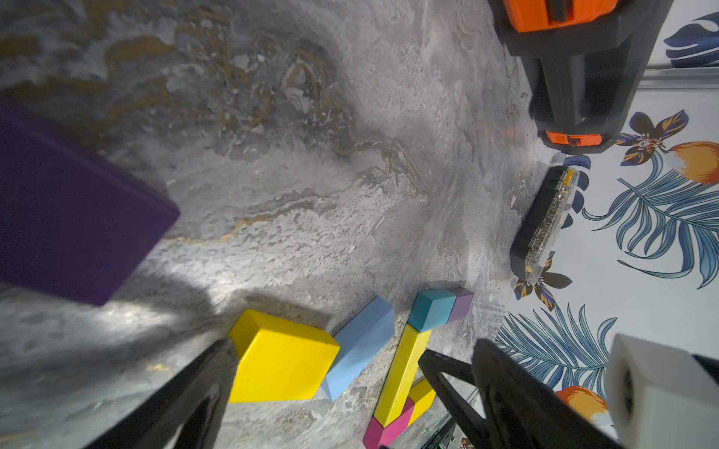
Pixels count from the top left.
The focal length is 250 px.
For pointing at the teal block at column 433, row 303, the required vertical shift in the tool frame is down.
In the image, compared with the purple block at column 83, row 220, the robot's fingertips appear lower.
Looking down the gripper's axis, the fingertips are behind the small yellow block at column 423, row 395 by 4.2 in.
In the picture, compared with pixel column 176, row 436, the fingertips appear higher.
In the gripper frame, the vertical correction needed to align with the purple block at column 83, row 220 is 2.4 in up.
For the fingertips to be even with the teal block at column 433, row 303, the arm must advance 4.0 in.
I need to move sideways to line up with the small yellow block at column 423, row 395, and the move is 3.1 in right.
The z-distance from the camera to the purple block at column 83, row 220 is 2.2 in.
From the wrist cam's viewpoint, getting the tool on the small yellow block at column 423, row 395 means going down.
